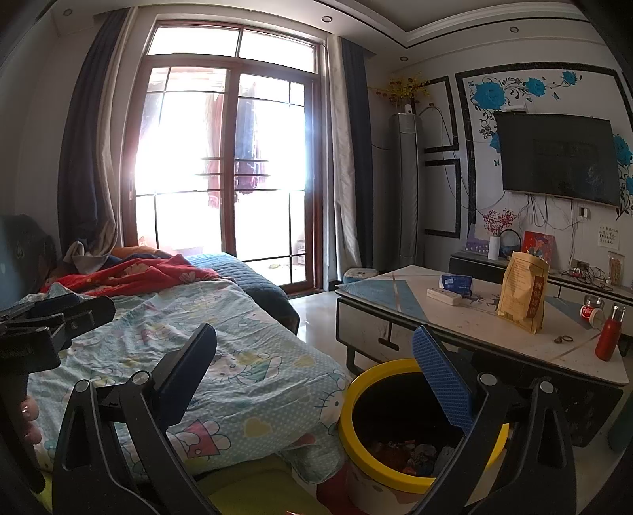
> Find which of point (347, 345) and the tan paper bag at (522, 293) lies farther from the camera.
point (347, 345)
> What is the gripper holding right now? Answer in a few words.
Nothing
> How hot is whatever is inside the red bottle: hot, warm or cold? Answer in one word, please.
Unknown
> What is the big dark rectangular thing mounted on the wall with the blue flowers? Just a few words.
A flat-screen TV
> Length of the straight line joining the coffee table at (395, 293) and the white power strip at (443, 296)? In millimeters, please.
217
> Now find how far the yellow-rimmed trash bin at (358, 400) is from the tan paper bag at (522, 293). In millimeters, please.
676
